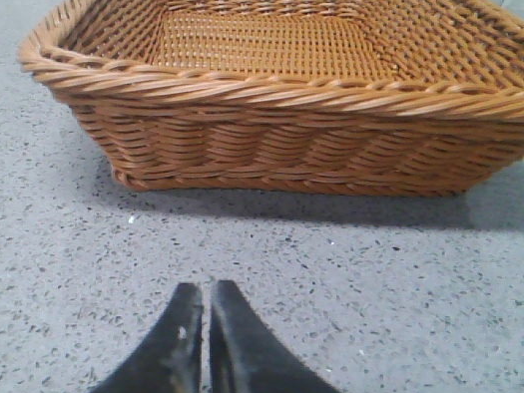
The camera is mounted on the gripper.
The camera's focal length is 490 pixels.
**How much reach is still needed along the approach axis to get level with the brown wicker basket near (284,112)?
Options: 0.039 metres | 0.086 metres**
0.086 metres

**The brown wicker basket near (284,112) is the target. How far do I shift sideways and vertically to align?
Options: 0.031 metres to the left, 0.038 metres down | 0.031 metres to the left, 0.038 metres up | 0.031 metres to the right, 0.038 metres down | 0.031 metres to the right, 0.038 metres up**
0.031 metres to the right, 0.038 metres up

